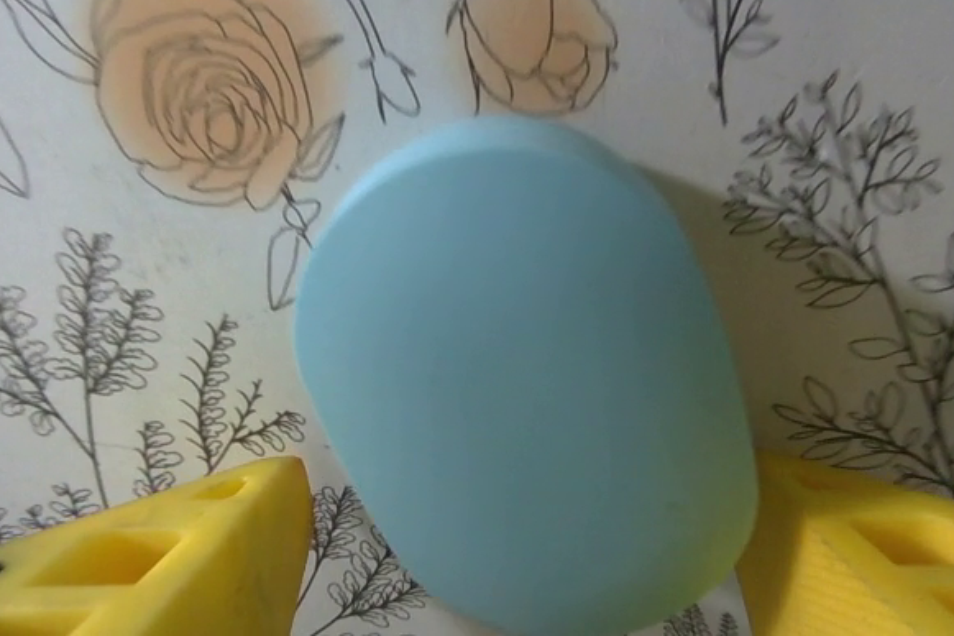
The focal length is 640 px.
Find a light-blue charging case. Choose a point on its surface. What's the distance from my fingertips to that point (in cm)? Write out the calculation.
Where the fingertips would meet: pixel (518, 485), depth: about 9.3 cm
Light-blue charging case: pixel (518, 373), depth: about 6.8 cm
Ahead = object depth - fingertip depth = 6.8 - 9.3 = -2.5 cm
Right of the fingertips: about 0.0 cm
Down from the fingertips: about -2.2 cm
Straight-line distance = sqrt(ahead^2 + right^2 + down^2) = sqrt((-2.5)^2 + 0.0^2 + (-2.2)^2) = 3.3 cm
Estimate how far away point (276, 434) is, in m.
0.093
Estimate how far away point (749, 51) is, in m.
0.072
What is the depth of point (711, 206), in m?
0.079
